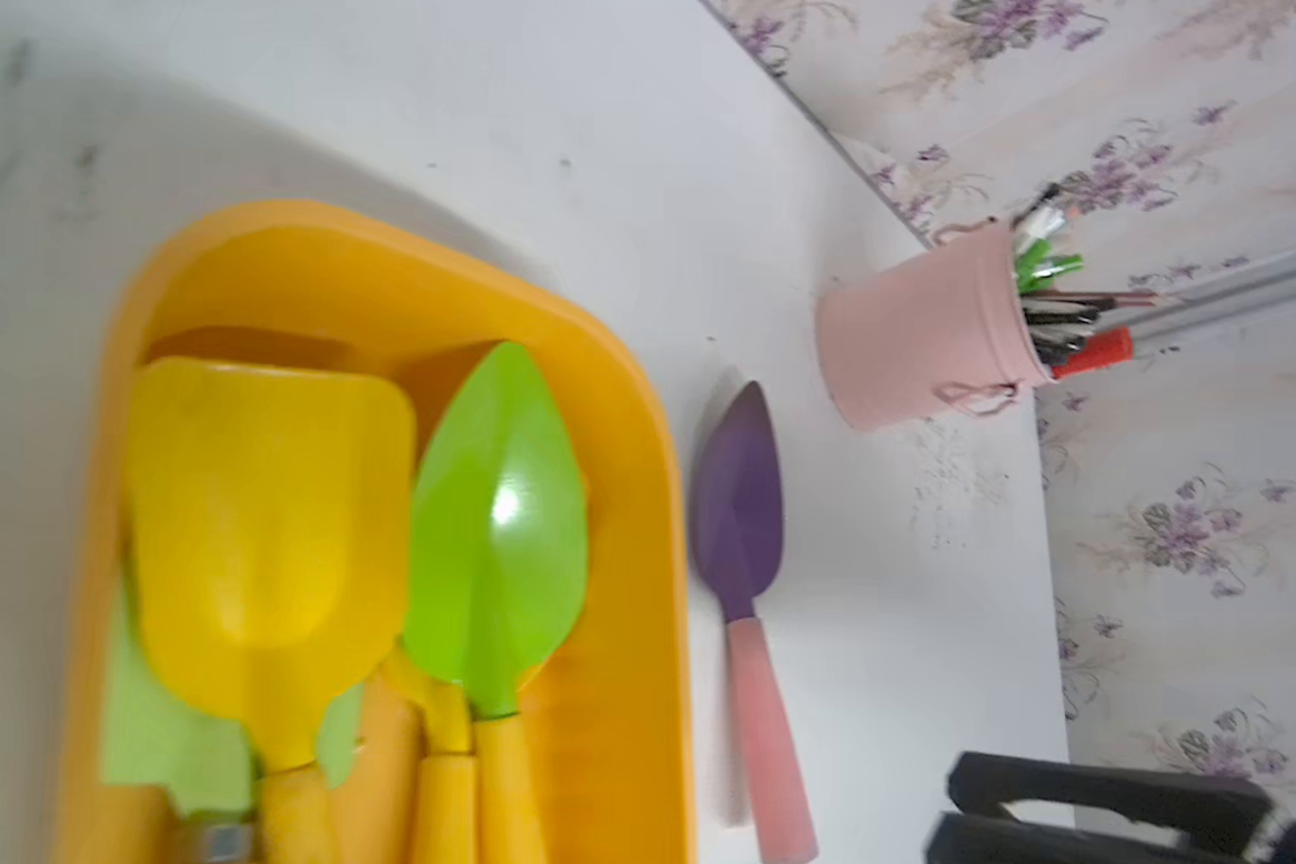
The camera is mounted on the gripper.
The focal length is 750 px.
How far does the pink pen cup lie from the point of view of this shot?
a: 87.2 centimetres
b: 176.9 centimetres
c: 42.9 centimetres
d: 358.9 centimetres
c
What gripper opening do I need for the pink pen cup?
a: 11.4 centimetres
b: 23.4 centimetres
a
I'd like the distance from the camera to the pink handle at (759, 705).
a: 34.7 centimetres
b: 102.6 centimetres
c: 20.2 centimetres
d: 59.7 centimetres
a
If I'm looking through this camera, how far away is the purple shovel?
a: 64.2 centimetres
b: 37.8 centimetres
b
